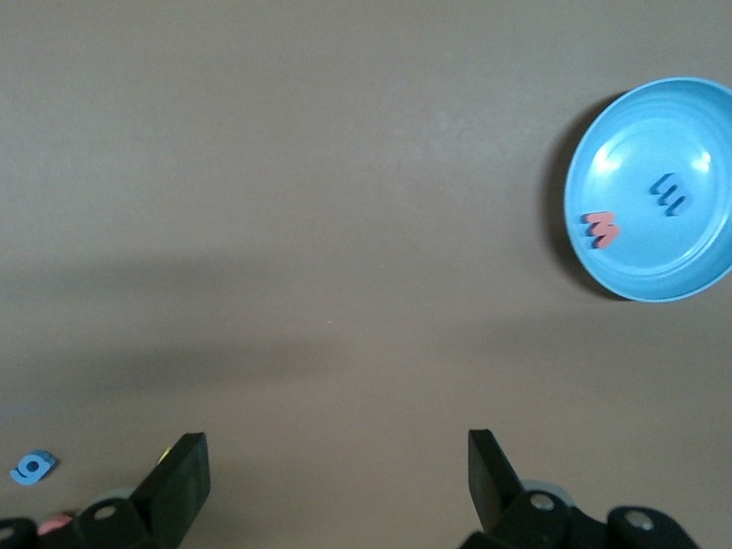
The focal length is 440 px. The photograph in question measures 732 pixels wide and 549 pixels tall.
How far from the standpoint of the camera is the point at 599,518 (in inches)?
18.63

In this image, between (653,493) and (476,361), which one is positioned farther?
(653,493)

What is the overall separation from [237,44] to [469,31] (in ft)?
0.645

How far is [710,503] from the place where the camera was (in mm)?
482

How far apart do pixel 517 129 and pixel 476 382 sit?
24.0 centimetres

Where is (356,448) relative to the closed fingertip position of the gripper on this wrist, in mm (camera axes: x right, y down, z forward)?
(-1, 110, 271)

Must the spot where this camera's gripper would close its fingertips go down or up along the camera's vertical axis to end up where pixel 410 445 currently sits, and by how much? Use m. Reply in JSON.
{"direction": "down", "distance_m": 0.109}

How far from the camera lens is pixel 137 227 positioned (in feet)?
1.252

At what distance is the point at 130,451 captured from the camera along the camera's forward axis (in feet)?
1.366

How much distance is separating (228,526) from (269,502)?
1.92 inches

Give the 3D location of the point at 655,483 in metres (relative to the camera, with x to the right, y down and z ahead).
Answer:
(0.310, 0.223, 0.472)

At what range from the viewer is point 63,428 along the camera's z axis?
407 mm

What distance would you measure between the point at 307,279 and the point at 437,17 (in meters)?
0.252

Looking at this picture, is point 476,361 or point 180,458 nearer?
point 180,458

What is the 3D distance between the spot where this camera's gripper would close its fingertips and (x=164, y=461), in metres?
0.061

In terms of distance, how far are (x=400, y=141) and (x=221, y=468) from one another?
352mm

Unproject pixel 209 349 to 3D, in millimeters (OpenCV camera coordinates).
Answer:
(-146, 67, 406)

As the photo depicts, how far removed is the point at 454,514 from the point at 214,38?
19.81 inches

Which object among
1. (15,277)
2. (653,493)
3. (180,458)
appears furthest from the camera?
(653,493)

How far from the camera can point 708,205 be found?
0.415 meters

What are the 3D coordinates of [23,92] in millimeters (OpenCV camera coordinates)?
(-280, -150, 356)

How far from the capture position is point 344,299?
40.8 cm

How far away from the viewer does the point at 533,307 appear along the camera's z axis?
1.392 feet

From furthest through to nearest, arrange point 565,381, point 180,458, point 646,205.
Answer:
point 565,381 → point 646,205 → point 180,458

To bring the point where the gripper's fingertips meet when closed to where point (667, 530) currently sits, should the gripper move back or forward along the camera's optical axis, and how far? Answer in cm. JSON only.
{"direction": "back", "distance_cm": 7.2}

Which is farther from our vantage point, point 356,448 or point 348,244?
point 356,448

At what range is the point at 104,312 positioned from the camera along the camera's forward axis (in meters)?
0.392
